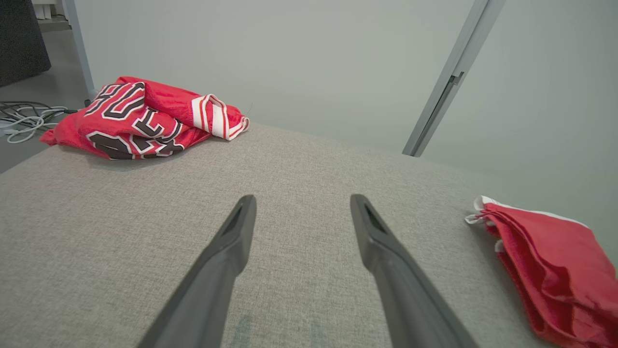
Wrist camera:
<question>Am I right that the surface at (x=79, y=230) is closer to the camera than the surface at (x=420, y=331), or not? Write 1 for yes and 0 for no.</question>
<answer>0</answer>
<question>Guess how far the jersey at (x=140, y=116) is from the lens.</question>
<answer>23.8 centimeters</answer>
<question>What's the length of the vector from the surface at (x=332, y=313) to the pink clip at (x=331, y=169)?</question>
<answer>not in this picture</answer>
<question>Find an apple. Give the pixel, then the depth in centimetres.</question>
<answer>no apple visible</answer>
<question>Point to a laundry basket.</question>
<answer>no laundry basket visible</answer>
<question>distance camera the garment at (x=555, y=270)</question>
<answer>18.2 centimeters</answer>
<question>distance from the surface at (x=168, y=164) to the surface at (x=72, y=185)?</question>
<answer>8.6 centimeters</answer>
